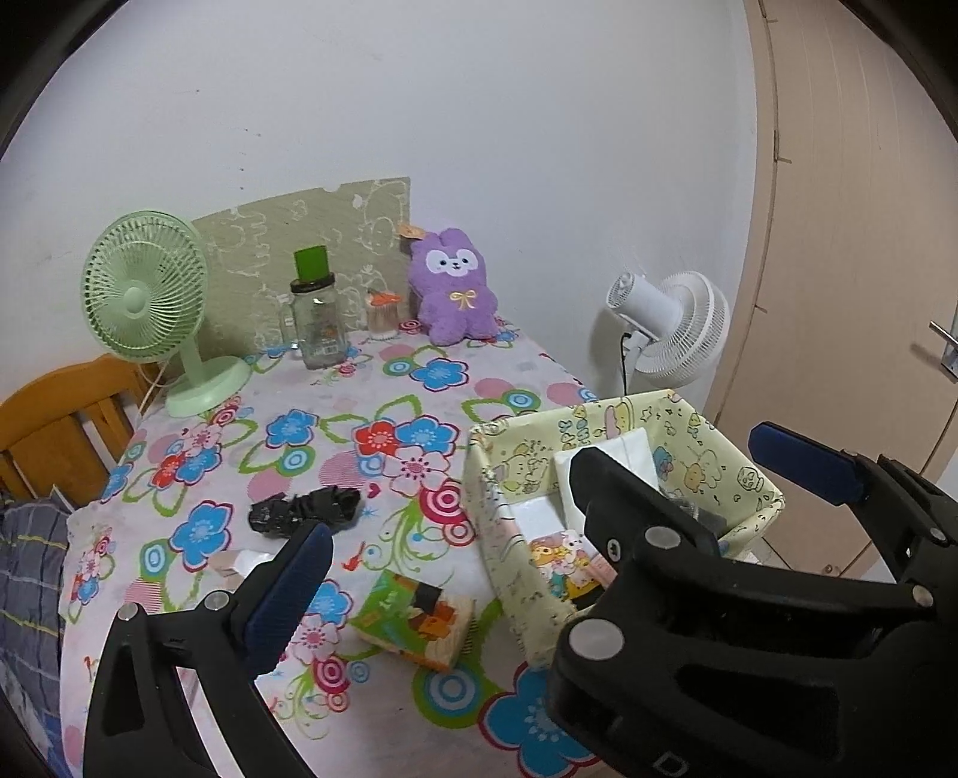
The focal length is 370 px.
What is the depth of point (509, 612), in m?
0.209
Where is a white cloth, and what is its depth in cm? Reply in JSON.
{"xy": [630, 449], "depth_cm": 28.4}
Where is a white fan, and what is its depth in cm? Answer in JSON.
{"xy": [676, 319], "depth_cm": 70.0}
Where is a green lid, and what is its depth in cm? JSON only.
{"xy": [311, 260], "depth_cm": 45.8}
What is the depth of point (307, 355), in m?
0.524
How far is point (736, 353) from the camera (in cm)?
103.7
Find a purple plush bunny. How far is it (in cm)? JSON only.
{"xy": [447, 271], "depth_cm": 57.4}
